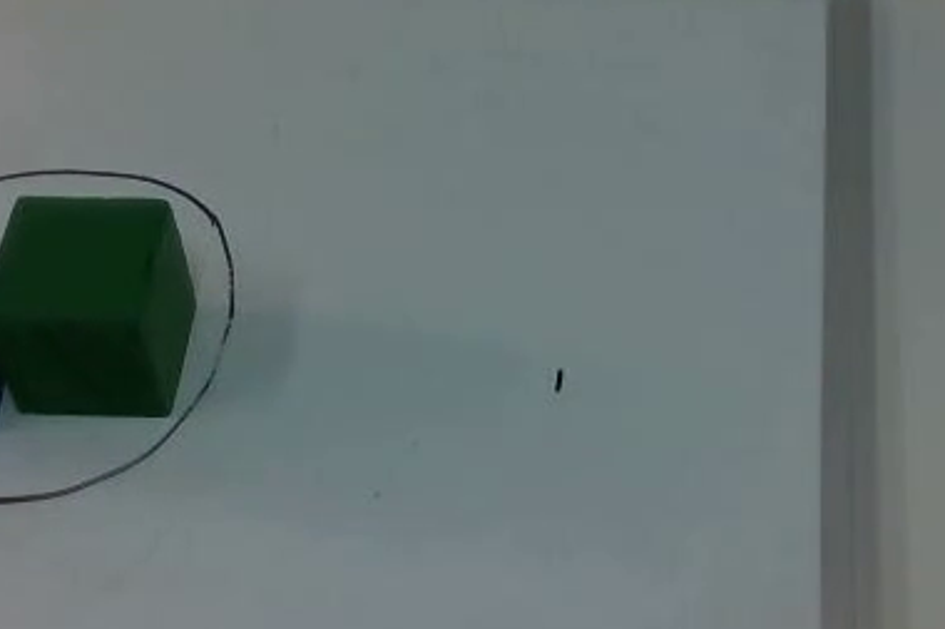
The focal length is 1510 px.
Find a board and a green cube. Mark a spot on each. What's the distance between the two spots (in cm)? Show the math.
Board: pixel (498, 458), depth ≈ 46.7 cm
Green cube: pixel (90, 304), depth ≈ 44.7 cm
Difference across the image ≈ 12.9 cm
Depth difference = 46.7 - 44.7 = 2.0 cm
Straight-line distance = √(difference across the image² + depth difference²) = √(12.9² + 2.0²) = 13.1 cm
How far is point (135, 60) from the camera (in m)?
0.603
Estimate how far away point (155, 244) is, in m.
0.463
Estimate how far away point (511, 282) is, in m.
0.515
